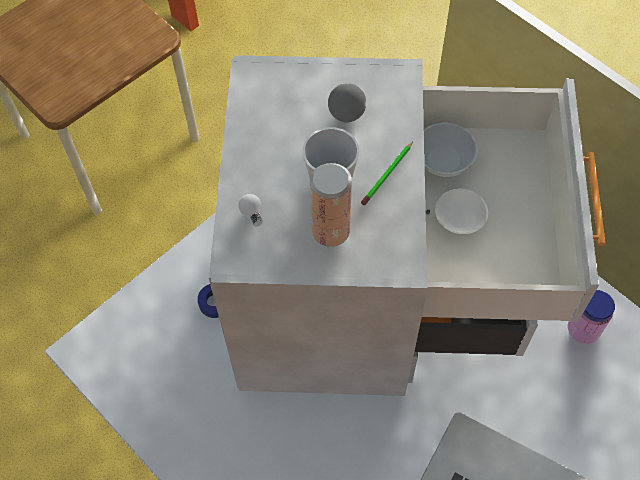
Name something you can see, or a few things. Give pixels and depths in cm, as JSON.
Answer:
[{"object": "bowl", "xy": [448, 149], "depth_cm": 149.9}]

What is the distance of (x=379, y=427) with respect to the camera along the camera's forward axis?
62.30 inches

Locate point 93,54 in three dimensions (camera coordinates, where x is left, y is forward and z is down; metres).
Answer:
(0.605, 2.458, -0.495)

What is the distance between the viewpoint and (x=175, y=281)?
172.2 cm

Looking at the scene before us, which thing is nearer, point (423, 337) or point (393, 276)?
point (393, 276)

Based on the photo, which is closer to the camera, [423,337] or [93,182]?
[423,337]

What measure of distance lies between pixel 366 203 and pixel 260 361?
0.356 meters

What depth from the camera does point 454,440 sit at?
155.8 centimetres

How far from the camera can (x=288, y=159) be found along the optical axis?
1.334m

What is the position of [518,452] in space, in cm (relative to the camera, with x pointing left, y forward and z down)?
(-33.4, 154.7, 35.7)

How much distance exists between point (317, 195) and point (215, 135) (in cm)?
178.4

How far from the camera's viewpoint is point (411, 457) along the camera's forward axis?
1557mm

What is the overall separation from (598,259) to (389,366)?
2.982 ft

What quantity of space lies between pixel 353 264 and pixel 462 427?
47.1 cm

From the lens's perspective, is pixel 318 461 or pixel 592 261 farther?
pixel 318 461

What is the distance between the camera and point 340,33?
308.2cm

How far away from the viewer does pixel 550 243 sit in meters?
1.418

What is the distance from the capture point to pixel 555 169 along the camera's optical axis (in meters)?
1.439
